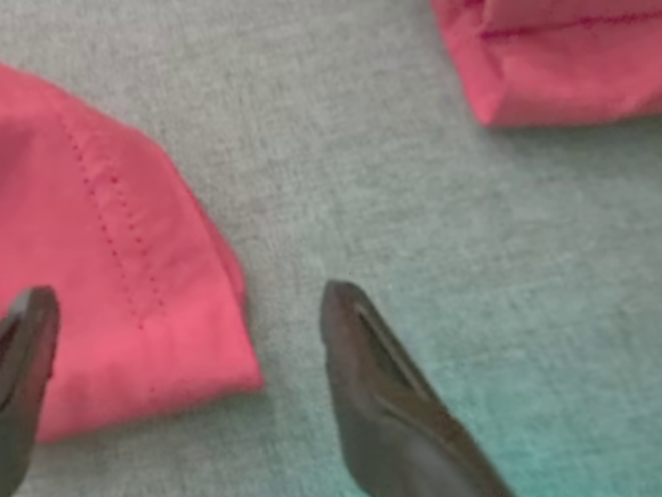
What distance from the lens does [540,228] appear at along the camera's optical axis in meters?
0.13

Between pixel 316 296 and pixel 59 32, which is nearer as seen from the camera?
pixel 316 296

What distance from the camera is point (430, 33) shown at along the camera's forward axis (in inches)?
6.07

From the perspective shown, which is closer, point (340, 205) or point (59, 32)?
point (340, 205)

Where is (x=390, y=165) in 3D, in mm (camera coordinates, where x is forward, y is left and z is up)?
(134, -11, 16)

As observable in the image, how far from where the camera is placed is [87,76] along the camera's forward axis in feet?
0.50

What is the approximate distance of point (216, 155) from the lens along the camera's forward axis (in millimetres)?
137

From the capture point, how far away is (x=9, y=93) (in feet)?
0.39

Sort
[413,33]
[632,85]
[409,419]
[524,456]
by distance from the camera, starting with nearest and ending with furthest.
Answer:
[409,419] < [524,456] < [632,85] < [413,33]

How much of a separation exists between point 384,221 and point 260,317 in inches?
1.16

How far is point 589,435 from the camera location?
10.7cm

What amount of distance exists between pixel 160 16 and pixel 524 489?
0.441 ft

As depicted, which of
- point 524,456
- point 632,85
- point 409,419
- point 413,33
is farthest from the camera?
point 413,33

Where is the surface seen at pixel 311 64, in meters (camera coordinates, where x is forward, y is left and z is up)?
(0.151, 0.005, 0.041)

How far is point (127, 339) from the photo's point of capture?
11.0 cm

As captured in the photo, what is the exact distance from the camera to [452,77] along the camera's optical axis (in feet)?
0.48

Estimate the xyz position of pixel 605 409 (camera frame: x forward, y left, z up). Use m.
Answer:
(0.109, -0.040, -0.024)

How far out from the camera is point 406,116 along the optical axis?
0.14 metres

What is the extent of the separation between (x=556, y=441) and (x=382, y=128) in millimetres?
67

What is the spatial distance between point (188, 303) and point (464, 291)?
1.85 inches

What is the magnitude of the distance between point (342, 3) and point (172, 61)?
0.04 m

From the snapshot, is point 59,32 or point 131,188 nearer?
point 131,188

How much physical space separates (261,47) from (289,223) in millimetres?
52
